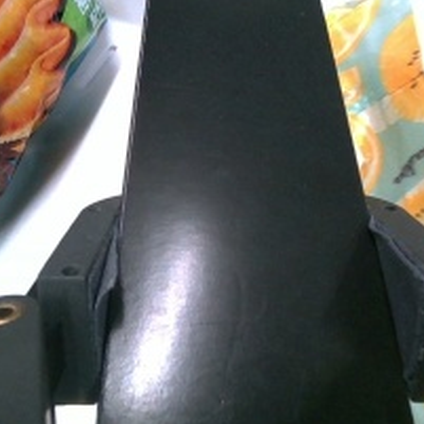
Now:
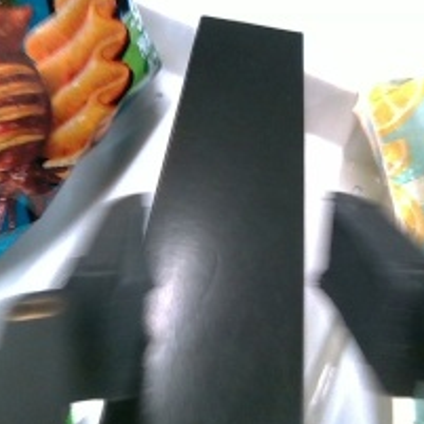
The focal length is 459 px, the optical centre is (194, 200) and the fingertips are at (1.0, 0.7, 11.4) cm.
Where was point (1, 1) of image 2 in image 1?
out of view
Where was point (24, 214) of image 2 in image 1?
out of view
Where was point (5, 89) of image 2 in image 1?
out of view
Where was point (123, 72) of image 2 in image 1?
[63, 34]
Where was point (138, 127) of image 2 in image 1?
[93, 87]
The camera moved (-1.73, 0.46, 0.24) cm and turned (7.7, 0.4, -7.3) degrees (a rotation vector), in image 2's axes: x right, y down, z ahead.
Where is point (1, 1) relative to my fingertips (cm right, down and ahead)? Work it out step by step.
Match in image 1: out of view, so can't triangulate
Estimated depth ≈ 13.7 cm
Right of the camera = (x - centre x) · depth / focal length = (1 - 194) · 13.7 / 459 = -5.8 cm
Down from the camera = (y - centre y) · depth / focal length = (1 - 200) · 13.7 / 459 = -5.9 cm
Offset = (right, down, depth) - fingertips = (-5.8, -5.9, 13.7) - (1.0, 0.7, 11.4) = (-6.8, -6.6, 2.3) cm
Would closing now pinch that exact spot? no
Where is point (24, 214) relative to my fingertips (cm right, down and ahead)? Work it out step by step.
Match in image 1: out of view, so can't triangulate
Estimated depth ≈ 16.9 cm
Right of the camera = (x - centre x) · depth / focal length = (24 - 194) · 16.9 / 459 = -6.3 cm
Down from the camera = (y - centre y) · depth / focal length = (214 - 200) · 16.9 / 459 = 0.5 cm
Offset = (right, down, depth) - fingertips = (-6.3, 0.5, 16.9) - (1.0, 0.7, 11.4) = (-7.3, -0.2, 5.5) cm
Would closing now pinch that exact spot? no
